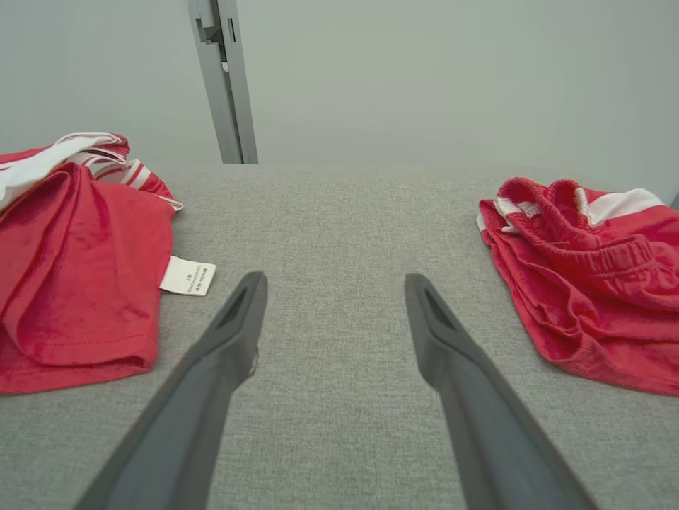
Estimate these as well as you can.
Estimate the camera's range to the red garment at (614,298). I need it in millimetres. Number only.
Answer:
205
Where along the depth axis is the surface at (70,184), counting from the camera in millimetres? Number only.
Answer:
233
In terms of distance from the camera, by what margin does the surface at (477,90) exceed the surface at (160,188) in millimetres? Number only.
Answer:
335
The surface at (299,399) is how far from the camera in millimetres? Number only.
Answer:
178
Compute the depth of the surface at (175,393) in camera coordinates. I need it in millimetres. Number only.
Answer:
65
